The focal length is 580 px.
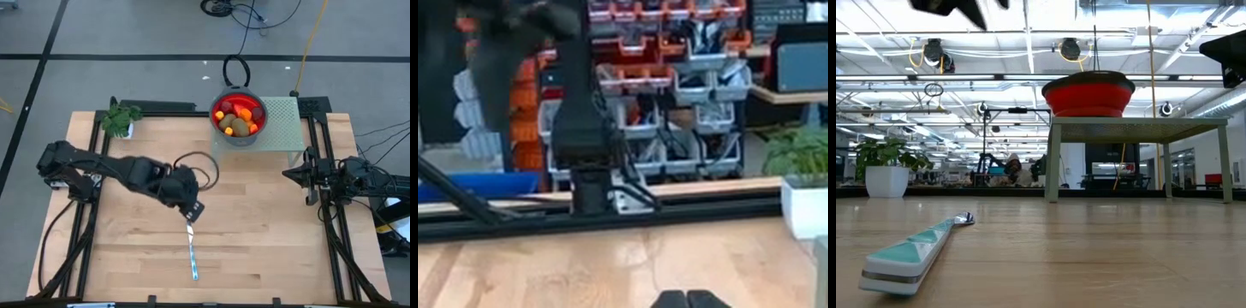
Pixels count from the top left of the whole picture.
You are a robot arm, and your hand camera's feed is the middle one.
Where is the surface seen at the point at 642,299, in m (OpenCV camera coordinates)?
(0.020, 0.150, 0.585)

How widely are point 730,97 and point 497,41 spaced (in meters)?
2.112

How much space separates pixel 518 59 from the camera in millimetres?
408

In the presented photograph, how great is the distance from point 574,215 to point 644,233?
10.2 centimetres

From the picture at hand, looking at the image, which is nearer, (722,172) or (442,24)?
(442,24)

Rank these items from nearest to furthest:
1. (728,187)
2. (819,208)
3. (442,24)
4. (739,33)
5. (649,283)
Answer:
1. (442,24)
2. (649,283)
3. (819,208)
4. (728,187)
5. (739,33)

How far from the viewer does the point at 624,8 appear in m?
2.438

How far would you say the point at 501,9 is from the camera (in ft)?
1.305

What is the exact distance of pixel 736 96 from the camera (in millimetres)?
2451

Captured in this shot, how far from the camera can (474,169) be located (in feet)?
10.228

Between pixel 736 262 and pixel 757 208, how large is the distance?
0.158m

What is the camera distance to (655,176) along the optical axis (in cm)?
252.8

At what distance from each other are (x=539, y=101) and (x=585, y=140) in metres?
2.022

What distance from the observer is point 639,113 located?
254.5cm

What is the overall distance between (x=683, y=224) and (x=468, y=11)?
0.490 m

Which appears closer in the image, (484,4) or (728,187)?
(484,4)

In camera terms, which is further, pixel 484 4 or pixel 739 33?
pixel 739 33

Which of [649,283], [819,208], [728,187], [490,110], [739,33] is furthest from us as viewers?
[739,33]

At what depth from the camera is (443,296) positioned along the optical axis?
0.620 m

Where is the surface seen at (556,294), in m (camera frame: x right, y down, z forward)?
(-0.071, 0.151, 0.610)

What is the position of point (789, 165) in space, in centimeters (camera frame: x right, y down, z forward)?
(20.5, 1.5, 71.5)

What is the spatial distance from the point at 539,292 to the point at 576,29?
302mm

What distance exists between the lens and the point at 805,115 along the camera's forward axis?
270.8 cm
